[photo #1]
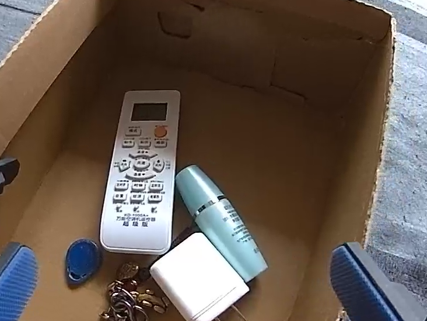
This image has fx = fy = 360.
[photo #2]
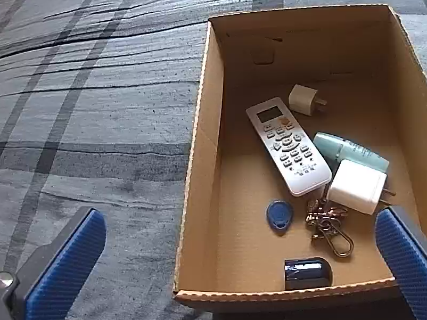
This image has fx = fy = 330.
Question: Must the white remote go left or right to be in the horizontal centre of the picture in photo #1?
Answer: right

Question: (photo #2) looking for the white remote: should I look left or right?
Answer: right

